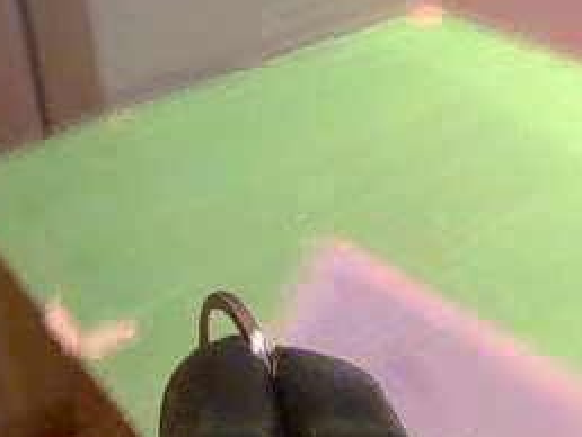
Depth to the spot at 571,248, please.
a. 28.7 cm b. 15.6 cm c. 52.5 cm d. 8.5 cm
c. 52.5 cm
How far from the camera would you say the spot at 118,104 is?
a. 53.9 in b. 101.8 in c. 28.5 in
c. 28.5 in
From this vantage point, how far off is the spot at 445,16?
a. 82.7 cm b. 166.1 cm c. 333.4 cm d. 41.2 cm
a. 82.7 cm
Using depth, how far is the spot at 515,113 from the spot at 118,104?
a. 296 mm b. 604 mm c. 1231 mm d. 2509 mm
a. 296 mm
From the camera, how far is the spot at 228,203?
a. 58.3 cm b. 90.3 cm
a. 58.3 cm
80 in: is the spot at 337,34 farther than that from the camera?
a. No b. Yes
a. No
